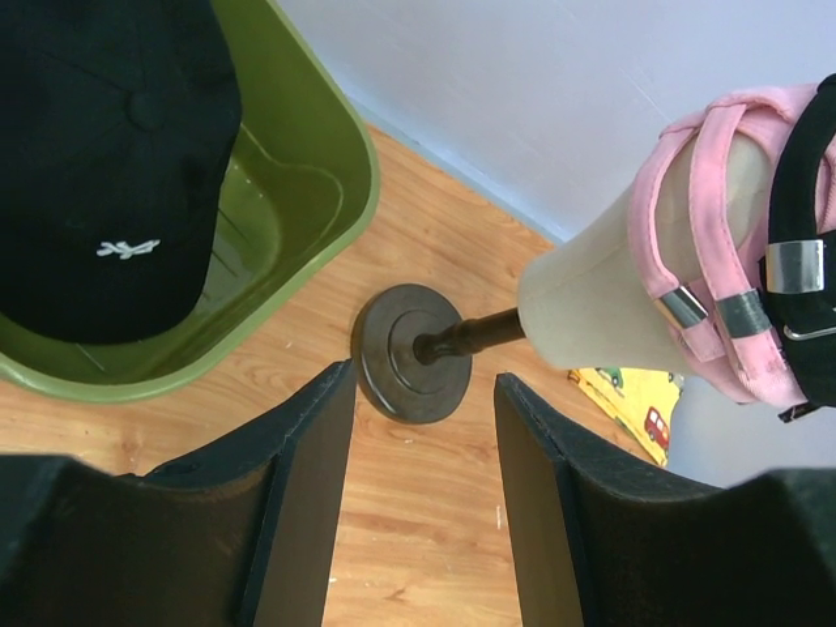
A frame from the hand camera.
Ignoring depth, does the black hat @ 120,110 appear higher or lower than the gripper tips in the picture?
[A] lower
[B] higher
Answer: [B] higher
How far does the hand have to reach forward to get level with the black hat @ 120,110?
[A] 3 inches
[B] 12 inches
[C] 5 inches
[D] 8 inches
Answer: [C] 5 inches
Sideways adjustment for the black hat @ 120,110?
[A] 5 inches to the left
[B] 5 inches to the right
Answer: [A] 5 inches to the left
